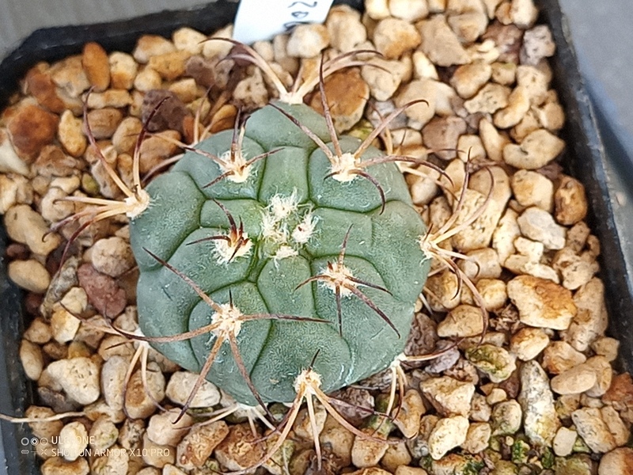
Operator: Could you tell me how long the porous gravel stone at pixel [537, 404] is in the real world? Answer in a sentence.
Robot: The longest visible dimension of the porous gravel stone at pixel [537, 404] is 1.3 cm.
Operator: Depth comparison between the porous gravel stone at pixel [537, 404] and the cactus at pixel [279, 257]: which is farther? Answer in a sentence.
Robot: Of the porous gravel stone at pixel [537, 404] and the cactus at pixel [279, 257], the one farther from the camera is the porous gravel stone.
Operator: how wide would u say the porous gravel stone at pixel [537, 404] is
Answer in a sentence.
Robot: The width across the porous gravel stone at pixel [537, 404] works out to 0.5 cm.
